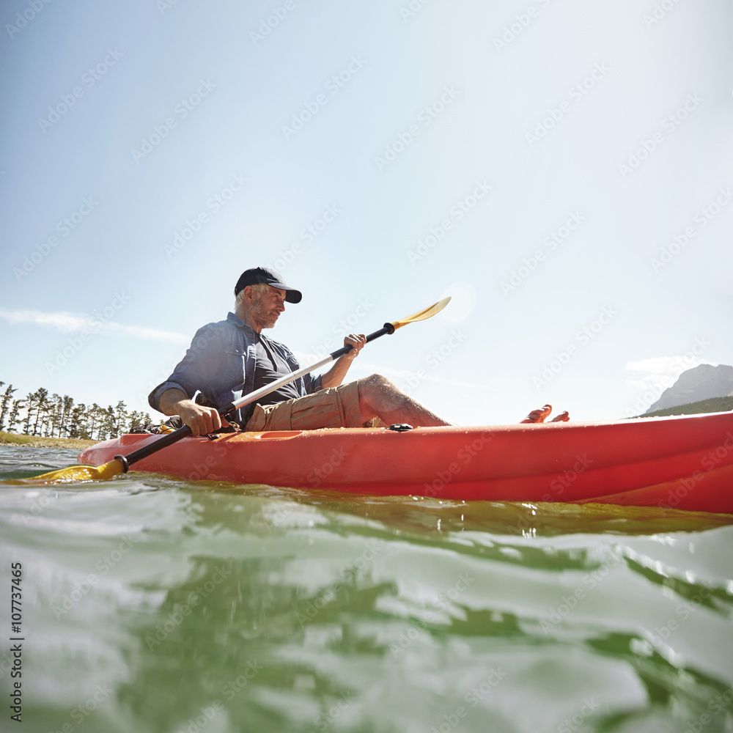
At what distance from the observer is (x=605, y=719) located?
0.79 m

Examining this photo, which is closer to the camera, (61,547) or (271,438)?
(61,547)

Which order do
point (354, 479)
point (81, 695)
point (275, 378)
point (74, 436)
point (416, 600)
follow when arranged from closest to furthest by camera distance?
1. point (81, 695)
2. point (416, 600)
3. point (354, 479)
4. point (275, 378)
5. point (74, 436)

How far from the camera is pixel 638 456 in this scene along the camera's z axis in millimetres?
2279

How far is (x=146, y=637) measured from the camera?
0.99 m

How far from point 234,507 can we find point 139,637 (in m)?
1.06

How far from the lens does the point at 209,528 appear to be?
1652 millimetres

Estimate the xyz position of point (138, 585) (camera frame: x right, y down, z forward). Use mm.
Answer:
(-636, 612, 1210)

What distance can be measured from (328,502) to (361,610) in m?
1.20

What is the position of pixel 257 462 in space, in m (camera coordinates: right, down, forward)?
(-0.74, 0.66, 2.95)

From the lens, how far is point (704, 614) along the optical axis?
1.14 metres

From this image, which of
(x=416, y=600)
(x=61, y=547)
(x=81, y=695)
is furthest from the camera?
(x=61, y=547)

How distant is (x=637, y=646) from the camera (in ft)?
3.25

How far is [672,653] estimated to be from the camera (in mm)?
975

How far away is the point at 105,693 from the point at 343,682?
1.50 ft

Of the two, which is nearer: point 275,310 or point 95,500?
point 95,500

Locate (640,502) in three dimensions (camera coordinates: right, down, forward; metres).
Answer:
(1.45, 0.72, 2.30)

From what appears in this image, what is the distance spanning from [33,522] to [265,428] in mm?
2046

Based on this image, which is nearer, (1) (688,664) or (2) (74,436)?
(1) (688,664)

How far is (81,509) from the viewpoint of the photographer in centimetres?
199

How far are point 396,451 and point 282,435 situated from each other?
2.84 feet

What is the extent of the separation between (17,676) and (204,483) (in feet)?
7.09

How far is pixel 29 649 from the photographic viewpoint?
949 millimetres
